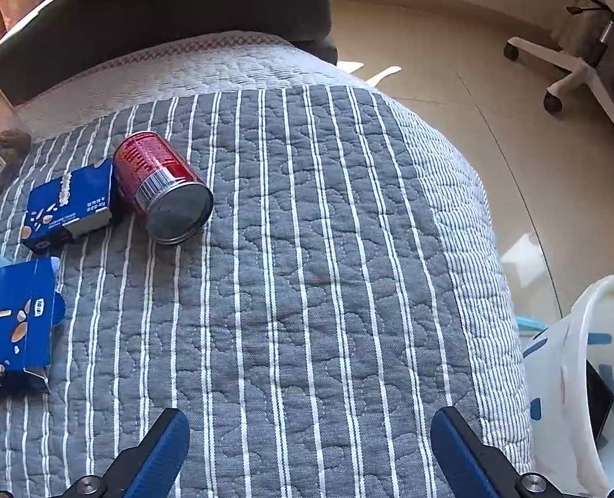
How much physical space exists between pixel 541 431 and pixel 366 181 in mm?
230

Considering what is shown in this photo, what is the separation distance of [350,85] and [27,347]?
1.207 ft

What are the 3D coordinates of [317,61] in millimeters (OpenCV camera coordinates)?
(11, -221, 373)

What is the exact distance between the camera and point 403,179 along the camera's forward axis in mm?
277

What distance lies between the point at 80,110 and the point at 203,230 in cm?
26.2

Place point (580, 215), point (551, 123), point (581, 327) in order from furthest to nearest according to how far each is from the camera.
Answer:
point (551, 123) > point (580, 215) > point (581, 327)

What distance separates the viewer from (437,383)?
7.82 inches

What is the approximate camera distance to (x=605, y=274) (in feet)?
1.862

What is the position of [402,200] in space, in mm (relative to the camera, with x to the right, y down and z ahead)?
(73, -39, 266)

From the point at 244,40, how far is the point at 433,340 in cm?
40.9

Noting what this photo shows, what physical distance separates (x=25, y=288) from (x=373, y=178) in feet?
0.937

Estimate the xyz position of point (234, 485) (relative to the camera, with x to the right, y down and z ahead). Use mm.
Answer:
(-42, 132, 165)

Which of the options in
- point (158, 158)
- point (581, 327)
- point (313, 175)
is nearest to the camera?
point (581, 327)

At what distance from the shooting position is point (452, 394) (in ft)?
0.636

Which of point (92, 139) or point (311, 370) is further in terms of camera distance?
point (92, 139)

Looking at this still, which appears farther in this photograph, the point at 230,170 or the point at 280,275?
the point at 230,170

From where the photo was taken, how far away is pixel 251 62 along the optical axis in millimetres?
358

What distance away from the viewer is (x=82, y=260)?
243 mm

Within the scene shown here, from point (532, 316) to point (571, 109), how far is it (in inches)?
34.43

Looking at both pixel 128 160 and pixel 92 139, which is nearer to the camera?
pixel 128 160

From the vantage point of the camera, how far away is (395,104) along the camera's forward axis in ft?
1.106

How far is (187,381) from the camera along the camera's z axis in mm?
196

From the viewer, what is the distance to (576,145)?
2.572ft
